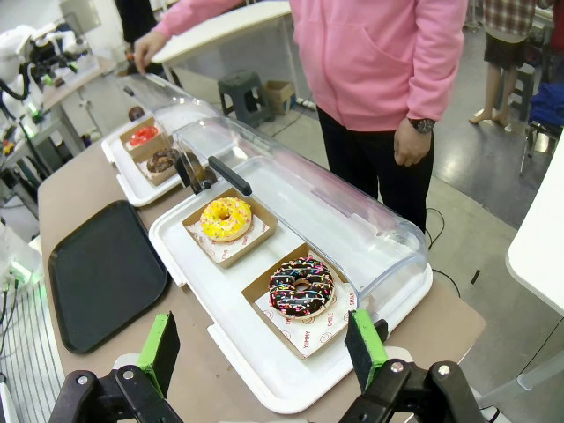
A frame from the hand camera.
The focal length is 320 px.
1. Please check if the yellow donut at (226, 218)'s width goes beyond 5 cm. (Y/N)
Y.
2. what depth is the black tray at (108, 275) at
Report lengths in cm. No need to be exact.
58 cm.
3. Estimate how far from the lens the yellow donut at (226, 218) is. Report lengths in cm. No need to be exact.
58 cm.
